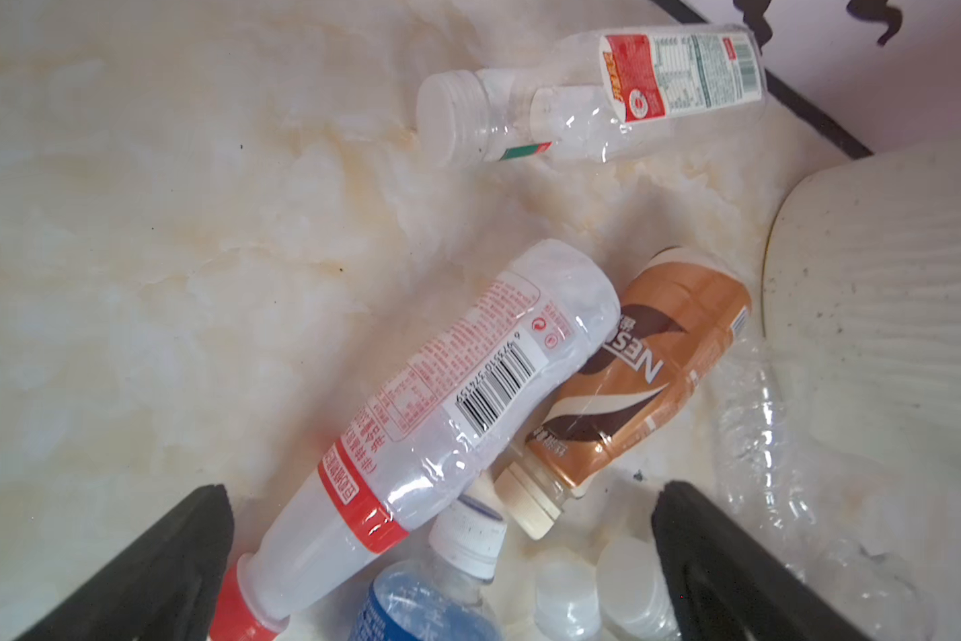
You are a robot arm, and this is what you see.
What's the approach-axis offset to the white-capped bottle at (625,97) from the fingertips?

16.2cm.

Camera view: the white-capped bottle at (625,97) left or right of the gripper?

Right.

Compute the lateral displacement of the brown-labelled bottle at (637,374) from the center of the fingertips.

Right: 10.1cm.

Based on the hand-eye camera, up or down to aim at the white-capped bottle at (625,97)?

Up.

Estimate the straight-line distance from the gripper tips to the blue-labelled bottle at (430,633).

11.3cm.

How far must the jaws travel forward to reach the level of the red-capped bottle at (436,431)?

6.9cm.

